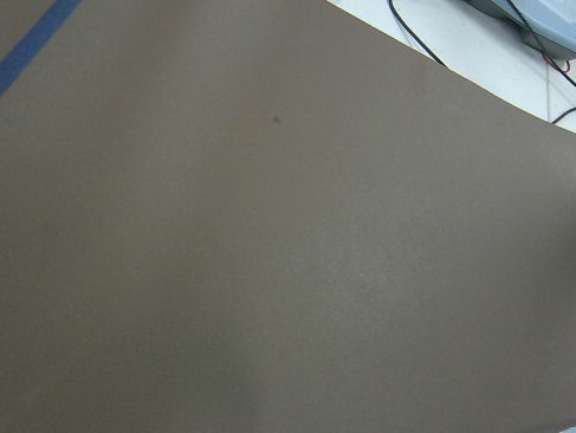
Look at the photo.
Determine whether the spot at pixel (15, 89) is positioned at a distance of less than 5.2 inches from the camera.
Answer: no
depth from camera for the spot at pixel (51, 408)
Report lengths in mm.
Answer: Maybe 183 millimetres.
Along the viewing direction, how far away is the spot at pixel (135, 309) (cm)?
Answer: Looks like 21.2 centimetres.
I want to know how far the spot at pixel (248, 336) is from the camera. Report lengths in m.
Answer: Around 0.226 metres.
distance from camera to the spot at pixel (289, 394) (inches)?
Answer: Around 8.7 inches.
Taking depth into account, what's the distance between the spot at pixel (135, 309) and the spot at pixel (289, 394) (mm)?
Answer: Just about 71 millimetres.
